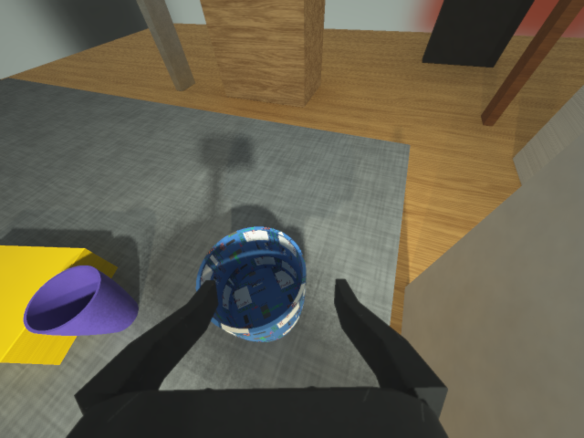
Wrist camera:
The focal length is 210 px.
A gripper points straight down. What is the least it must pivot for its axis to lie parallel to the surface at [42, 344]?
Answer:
0 deg
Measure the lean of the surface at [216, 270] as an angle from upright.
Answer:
1 deg
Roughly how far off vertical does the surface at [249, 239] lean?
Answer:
0 deg
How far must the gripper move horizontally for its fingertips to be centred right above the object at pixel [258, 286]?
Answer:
3.2 cm
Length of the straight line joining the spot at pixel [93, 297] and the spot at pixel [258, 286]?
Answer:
15.1 cm
